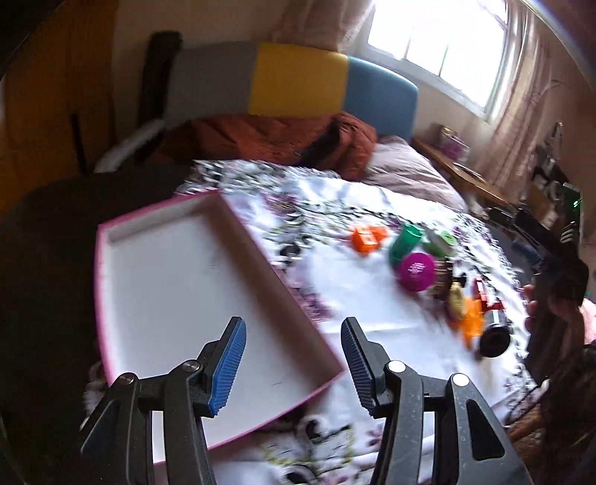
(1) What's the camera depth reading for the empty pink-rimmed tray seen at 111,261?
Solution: About 23.5 centimetres
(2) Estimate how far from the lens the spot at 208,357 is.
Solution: About 8.1 centimetres
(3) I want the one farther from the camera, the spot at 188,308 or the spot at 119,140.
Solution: The spot at 119,140
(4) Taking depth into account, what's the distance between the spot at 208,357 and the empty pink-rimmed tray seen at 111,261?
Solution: About 26.1 centimetres
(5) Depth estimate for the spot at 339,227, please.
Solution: About 35.7 centimetres
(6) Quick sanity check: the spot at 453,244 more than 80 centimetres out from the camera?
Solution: No
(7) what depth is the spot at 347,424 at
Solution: About 16.4 centimetres
